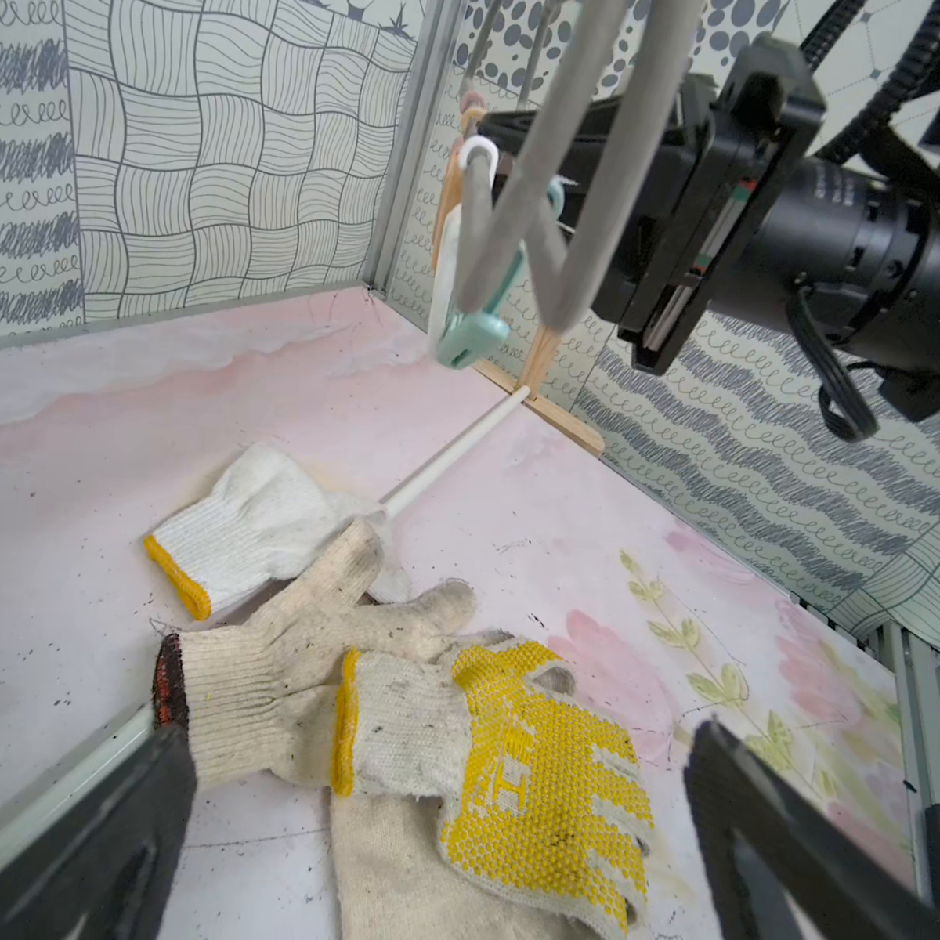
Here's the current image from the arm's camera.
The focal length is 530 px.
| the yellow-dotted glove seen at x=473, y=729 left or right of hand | right |
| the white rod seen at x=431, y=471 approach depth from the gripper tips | 349 mm |
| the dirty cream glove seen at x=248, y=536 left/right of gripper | left |
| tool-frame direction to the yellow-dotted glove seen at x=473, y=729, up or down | down |
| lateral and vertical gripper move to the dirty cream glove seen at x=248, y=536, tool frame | left: 118 mm; down: 100 mm |
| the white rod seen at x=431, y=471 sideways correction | left: 7 mm |
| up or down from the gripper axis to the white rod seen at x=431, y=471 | down |
